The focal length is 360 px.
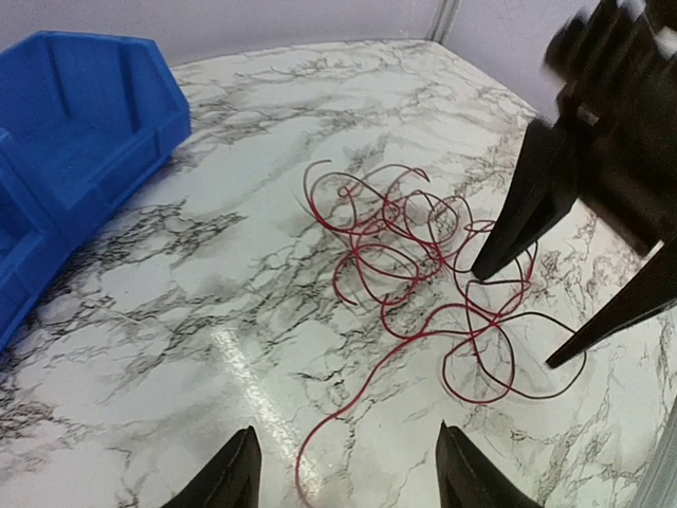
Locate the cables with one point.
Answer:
(413,249)

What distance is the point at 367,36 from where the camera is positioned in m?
0.604

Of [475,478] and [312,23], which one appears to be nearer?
[475,478]

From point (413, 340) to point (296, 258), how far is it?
0.336 ft

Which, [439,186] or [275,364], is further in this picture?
[439,186]

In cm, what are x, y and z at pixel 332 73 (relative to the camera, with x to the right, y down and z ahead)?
(-1.8, -26.4, 45.7)

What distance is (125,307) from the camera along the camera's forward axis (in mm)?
213

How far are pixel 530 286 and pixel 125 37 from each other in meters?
0.419

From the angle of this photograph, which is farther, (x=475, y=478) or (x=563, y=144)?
(x=563, y=144)

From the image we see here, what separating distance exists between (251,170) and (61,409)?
0.810ft

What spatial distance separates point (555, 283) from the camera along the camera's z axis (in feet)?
0.976

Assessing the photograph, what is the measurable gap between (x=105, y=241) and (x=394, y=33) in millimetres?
663

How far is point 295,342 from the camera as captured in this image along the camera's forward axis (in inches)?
8.84

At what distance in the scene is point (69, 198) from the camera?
0.619 ft

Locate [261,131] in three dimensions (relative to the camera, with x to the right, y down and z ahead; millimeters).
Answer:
(-86, -134, 346)

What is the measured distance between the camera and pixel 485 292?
0.905 feet

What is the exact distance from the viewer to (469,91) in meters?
0.513

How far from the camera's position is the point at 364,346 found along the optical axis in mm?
231
